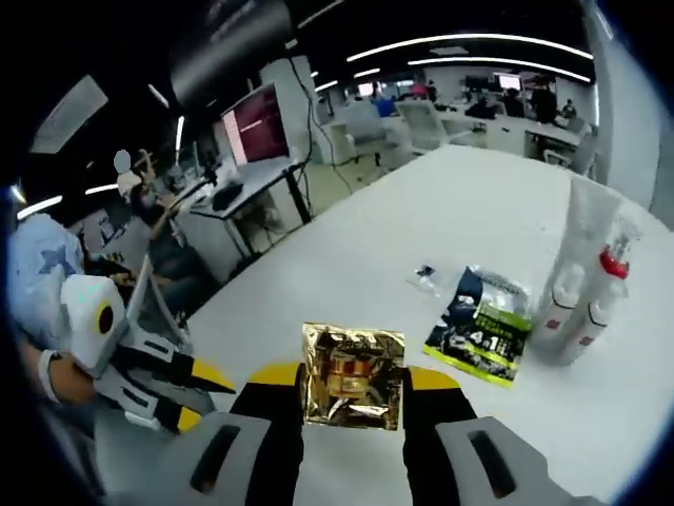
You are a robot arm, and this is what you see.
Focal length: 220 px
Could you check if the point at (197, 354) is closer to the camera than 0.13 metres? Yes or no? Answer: no
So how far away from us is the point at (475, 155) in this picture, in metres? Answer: Close to 0.704 metres.
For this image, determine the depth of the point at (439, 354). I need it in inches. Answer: Approximately 8.7 inches.
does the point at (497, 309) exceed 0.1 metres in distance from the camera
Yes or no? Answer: yes
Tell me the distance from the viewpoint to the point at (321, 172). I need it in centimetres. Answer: About 326.2 centimetres from the camera.
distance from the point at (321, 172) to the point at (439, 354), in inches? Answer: I'd say 136.1 inches.
